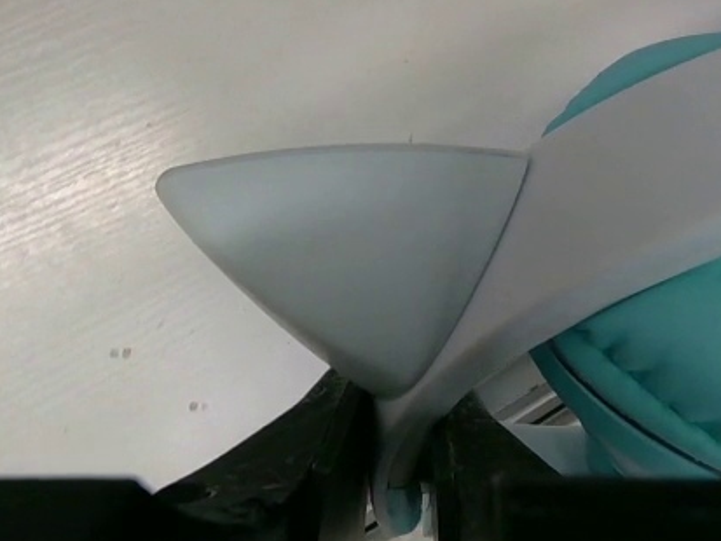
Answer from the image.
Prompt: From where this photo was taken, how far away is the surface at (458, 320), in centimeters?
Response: 9.9 centimeters

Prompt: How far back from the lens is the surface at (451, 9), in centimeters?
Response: 32.6 centimeters

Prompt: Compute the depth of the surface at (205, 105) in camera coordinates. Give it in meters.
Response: 0.310 meters

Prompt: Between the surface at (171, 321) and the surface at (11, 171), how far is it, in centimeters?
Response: 8.9 centimeters

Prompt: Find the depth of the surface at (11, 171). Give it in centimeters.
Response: 29.8 centimeters

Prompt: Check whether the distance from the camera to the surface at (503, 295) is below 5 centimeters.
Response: No

